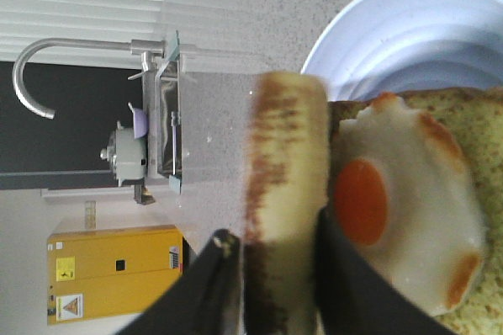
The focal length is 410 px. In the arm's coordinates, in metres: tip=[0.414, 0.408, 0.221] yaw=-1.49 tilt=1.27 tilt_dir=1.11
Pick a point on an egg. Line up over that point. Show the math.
Egg: at (396, 206)
Spot straight below the gripper: (453, 248)
Offset right in the image ≈ -0.024 m
Offset up in the image ≈ 0.014 m
Image right, in the arm's axes = (cos(yaw), sin(yaw)) = (cos(-1.49), sin(-1.49)) = (0.081, -0.997)
Image up, in the arm's axes = (-sin(yaw), cos(yaw)) = (0.997, 0.081)
Move = offset right × image right + offset up × image up = -0.024 × (0.081, -0.997) + 0.014 × (0.997, 0.081) = (0.012, 0.025) m
Target = tip + move = (0.414, 0.408) + (0.012, 0.025) = (0.426, 0.433) m
Distance to move = √(0.012² + 0.025²) = 0.028 m
Lined up to begin with (within 0.02 m)? 0.028 ≥ 0.02, so no
